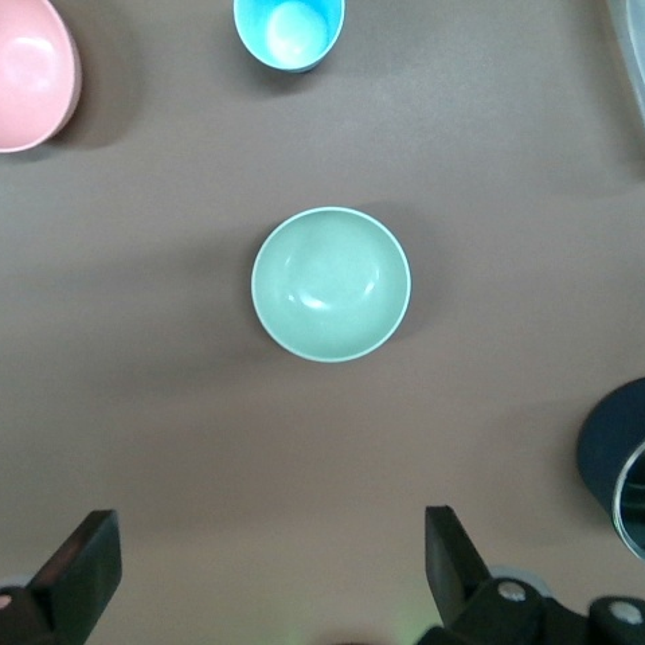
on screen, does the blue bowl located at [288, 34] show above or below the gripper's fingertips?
above
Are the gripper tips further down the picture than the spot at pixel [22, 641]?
no
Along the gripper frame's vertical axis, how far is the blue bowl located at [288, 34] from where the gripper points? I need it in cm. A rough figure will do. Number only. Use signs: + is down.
-27
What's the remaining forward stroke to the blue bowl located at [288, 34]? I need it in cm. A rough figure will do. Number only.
30
